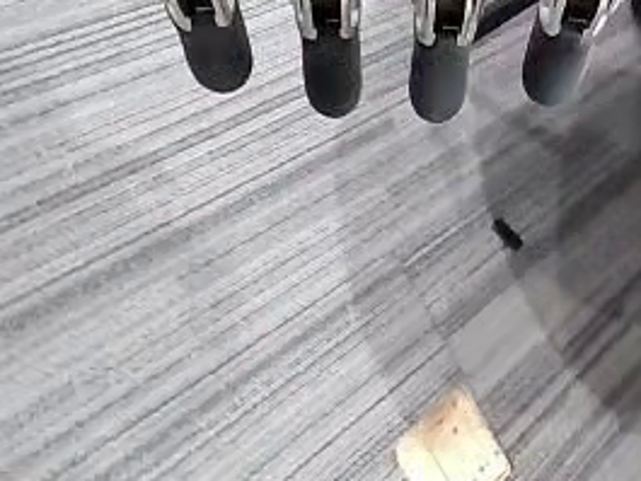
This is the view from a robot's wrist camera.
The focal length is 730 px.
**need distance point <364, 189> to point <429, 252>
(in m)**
0.087 m

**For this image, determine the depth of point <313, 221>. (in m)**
0.619 m

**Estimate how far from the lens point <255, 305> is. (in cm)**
57.1 cm

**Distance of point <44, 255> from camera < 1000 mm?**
Yes

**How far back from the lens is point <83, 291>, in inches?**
20.0 in

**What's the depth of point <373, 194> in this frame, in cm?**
66.1 cm

